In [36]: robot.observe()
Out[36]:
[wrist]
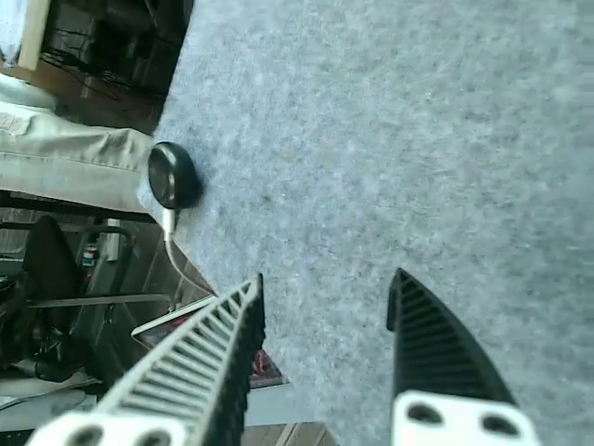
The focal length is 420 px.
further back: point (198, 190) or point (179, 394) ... point (198, 190)
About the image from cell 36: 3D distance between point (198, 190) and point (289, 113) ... 3 inches
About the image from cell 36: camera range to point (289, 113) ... 9 inches
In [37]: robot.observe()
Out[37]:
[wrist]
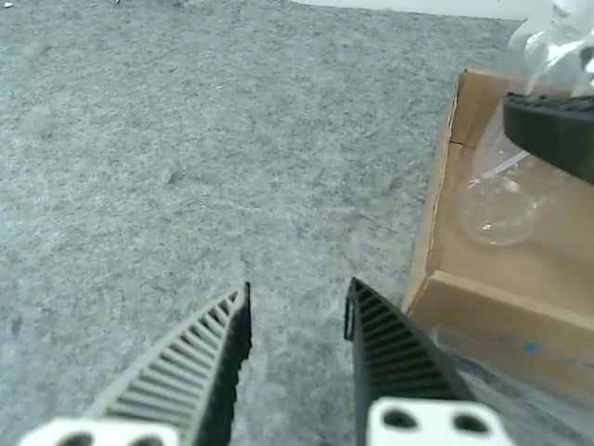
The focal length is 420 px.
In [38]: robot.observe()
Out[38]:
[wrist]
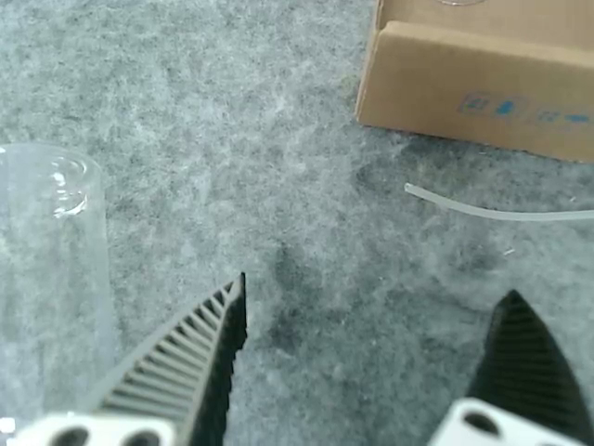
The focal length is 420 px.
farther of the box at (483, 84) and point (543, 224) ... point (543, 224)
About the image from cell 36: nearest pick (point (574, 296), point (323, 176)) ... point (574, 296)
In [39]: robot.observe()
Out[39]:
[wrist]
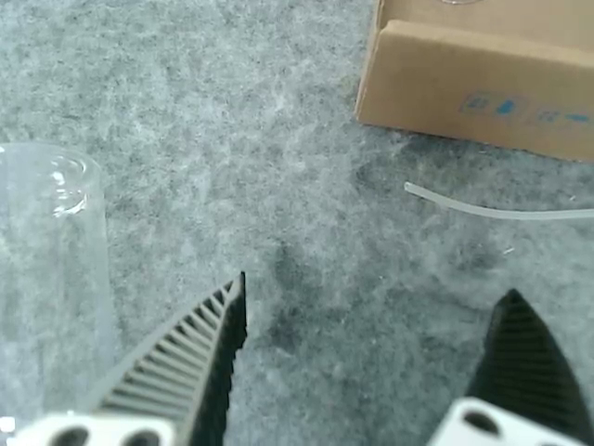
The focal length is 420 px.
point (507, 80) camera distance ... 4 inches
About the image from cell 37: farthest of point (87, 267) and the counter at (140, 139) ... the counter at (140, 139)
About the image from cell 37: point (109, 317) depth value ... 9 inches
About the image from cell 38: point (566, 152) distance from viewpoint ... 6 inches
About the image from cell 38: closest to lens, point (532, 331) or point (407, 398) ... point (532, 331)
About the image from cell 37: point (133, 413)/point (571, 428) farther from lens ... point (571, 428)
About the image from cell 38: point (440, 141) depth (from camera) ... 6 inches
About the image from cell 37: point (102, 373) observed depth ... 8 inches
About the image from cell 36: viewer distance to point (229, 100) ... 10 inches
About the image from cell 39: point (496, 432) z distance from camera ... 3 inches
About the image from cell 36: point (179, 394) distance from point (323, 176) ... 5 inches
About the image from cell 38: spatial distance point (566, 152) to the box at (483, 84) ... 2 inches
